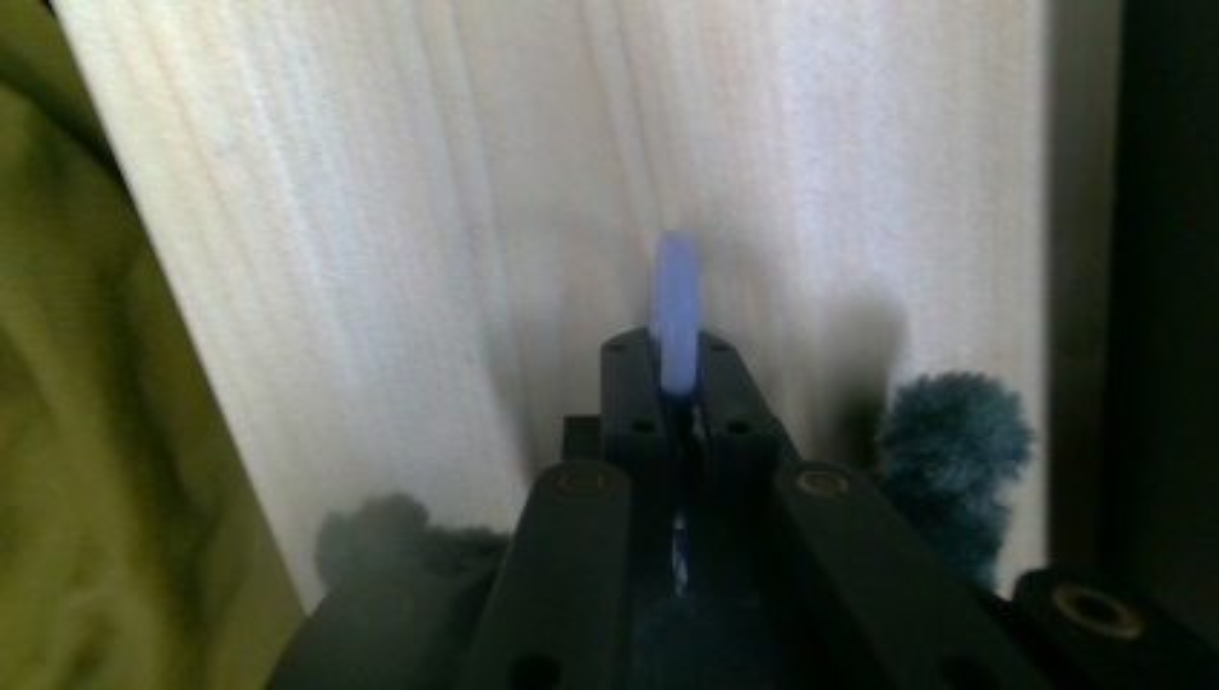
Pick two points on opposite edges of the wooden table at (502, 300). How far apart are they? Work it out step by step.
Physical span: about 15.0 cm
Edge pixels: (179, 300), (1050, 300)
Apparent span = 1050 - 179 = 871 px
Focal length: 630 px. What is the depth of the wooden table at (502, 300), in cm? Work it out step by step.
Distance from the camera = focal length * physical span / apparent span = 630 * 15.0 / 871 = 10.8 cm
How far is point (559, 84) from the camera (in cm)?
9.6
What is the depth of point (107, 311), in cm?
16.2
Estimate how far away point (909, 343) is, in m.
0.103
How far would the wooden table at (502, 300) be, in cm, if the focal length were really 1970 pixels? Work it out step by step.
Distance from the camera = focal length * physical span / apparent span = 1970 * 15.0 / 871 = 33.9 cm
